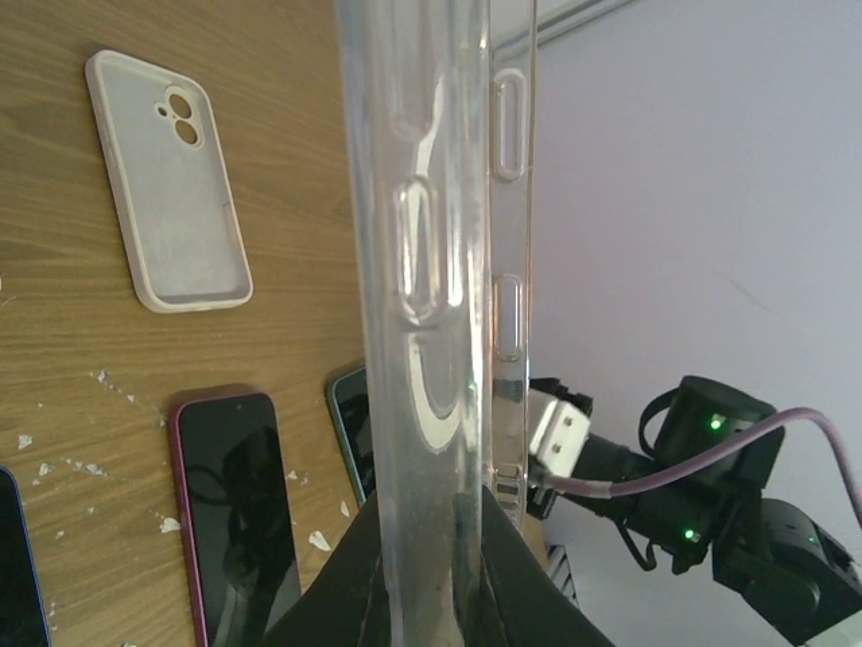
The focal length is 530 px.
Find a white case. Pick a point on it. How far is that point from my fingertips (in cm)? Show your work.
Where the fingertips would meet: pixel (433, 518), depth ~ 9.5 cm
White case: pixel (169, 181), depth ~ 31.8 cm
Ahead = object depth - fingertip depth = 31.8 - 9.5 = 22.3 cm
Right of the fingertips ~ -15.8 cm
Down from the fingertips ~ -12.4 cm
Distance = sqrt(ahead**2 + right**2 + down**2) = sqrt(22.3**2 + (-15.8)**2 + (-12.4)**2) = 30.0 cm
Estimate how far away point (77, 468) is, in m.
0.24
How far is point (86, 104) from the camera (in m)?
0.29
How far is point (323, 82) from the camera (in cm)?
49.5
